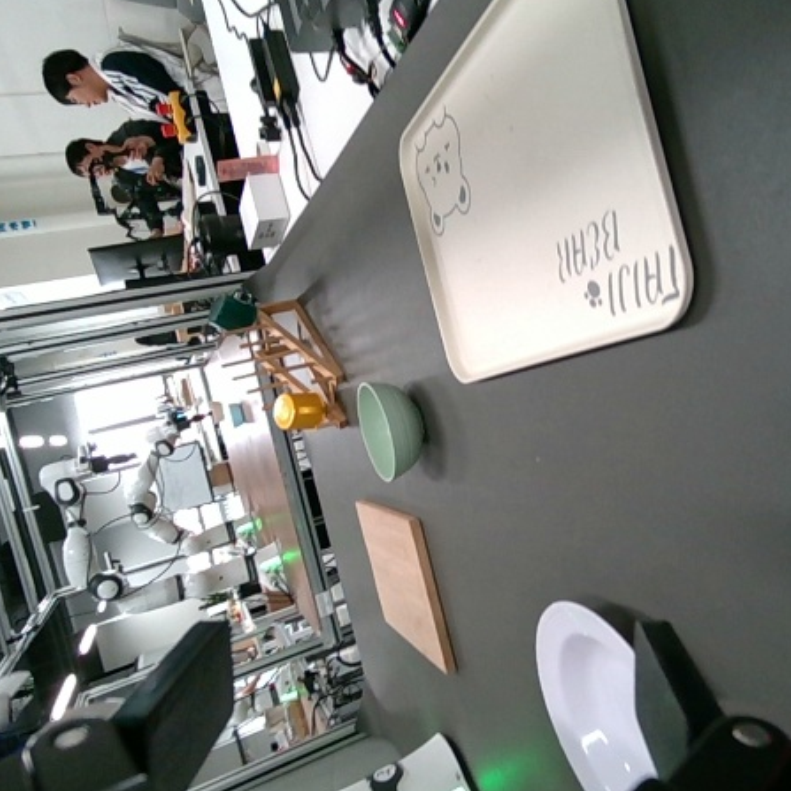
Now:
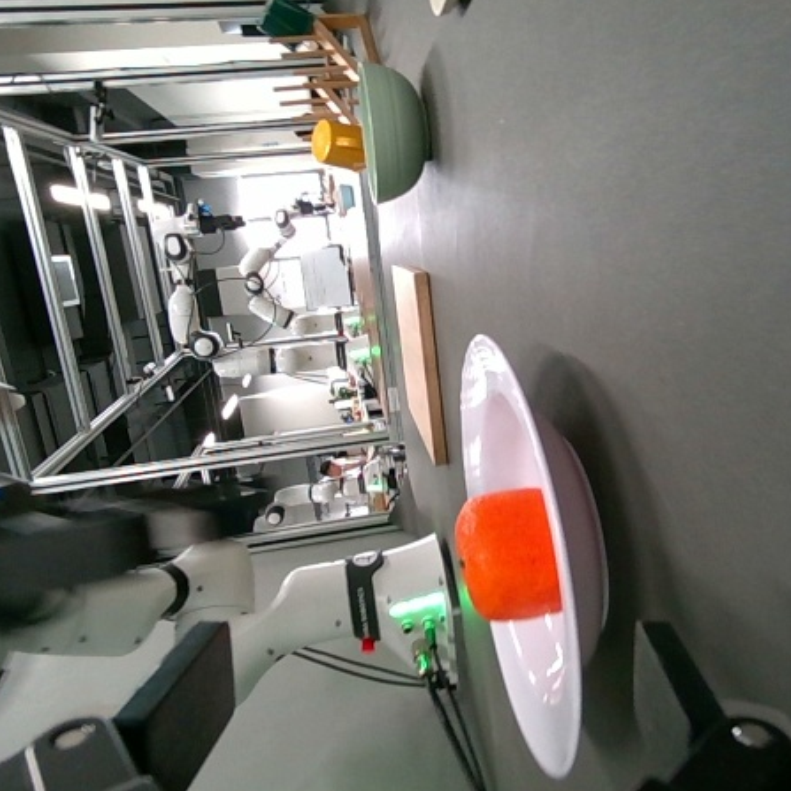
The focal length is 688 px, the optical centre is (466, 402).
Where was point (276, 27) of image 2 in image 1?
[227, 322]
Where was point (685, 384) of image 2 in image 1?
[728, 634]
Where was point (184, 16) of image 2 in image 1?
[118, 309]
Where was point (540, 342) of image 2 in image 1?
[593, 595]
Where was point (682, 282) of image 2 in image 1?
[717, 587]
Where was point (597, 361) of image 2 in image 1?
[655, 614]
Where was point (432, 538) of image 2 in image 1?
[438, 737]
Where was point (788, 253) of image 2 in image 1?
[776, 590]
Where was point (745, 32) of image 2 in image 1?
[736, 503]
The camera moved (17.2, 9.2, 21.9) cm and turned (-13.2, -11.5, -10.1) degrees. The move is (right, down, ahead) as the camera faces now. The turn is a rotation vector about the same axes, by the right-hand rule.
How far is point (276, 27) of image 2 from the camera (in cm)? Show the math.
Same point in image 1: (227, 322)
Lens distortion: small
Without the rotation = (227, 322) rotated by (13.2, 11.5, 10.1) degrees = (396, 132)
Disparity in x = 396 - 276 = 120 px
Pixels from centre = 396 - 466 = -70 px
Depth = (focal length * move right - pixels from centre * move ahead) / disparity = (688 * 17.2 - (-70) * 21.9) / 120 = (11833.6 - (-1533)) / 120 = 13366.6 / 120 = 111.4 cm
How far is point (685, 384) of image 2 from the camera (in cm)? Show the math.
Same point in image 1: (728, 634)
Lens distortion: small
Without the rotation = (728, 634) rotated by (13.2, 11.5, 10.1) degrees = (845, 537)
Disparity in x = 845 - 685 = 160 px
Pixels from centre = 845 - 466 = 379 px
Depth = (focal length * move right - pixels from centre * move ahead) / disparity = (688 * 17.2 - 379 * 21.9) / 160 = (11833.6 - 8300.1) / 160 = 3533.5 / 160 = 22.1 cm
